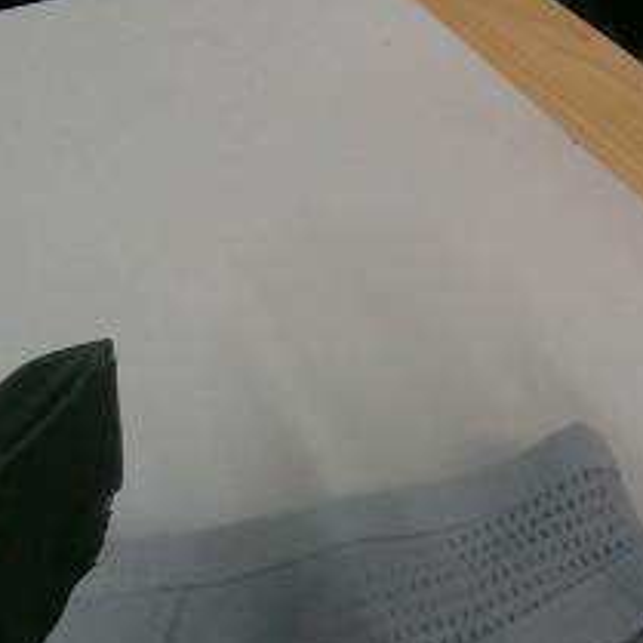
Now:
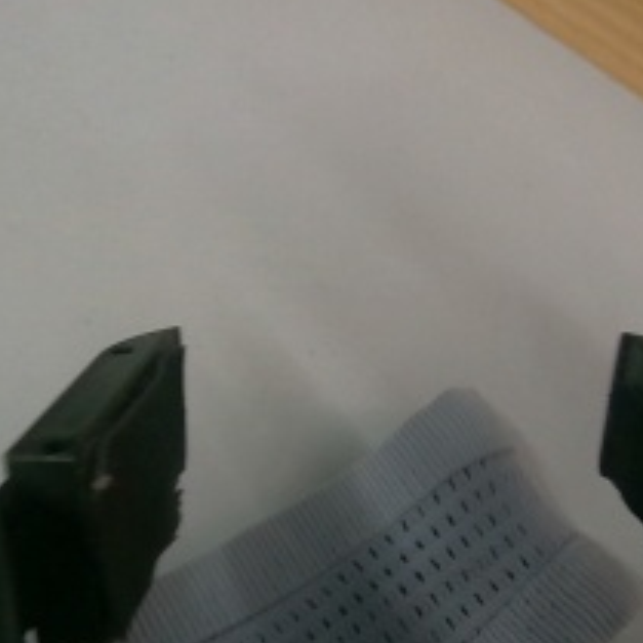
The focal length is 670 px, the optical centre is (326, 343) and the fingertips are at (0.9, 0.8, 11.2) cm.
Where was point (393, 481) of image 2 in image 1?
[464, 501]
